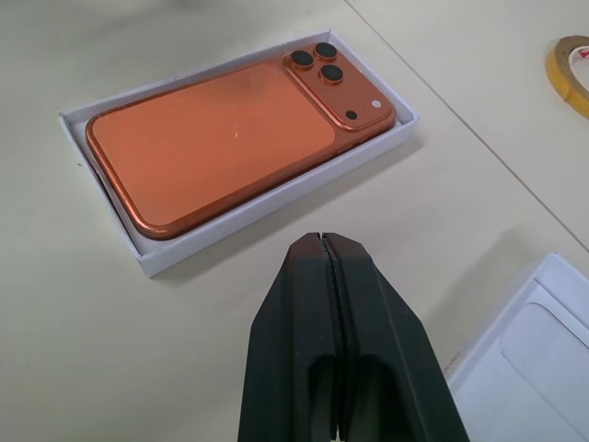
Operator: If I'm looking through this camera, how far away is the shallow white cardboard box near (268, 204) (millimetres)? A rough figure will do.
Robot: 187 mm.
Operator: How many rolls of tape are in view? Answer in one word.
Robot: One
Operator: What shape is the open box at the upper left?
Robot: A shallow rectangle
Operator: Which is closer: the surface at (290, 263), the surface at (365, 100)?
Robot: The surface at (290, 263).
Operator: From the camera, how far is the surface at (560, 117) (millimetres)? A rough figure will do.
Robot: 286 mm.
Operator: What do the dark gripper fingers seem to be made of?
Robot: Black plastic
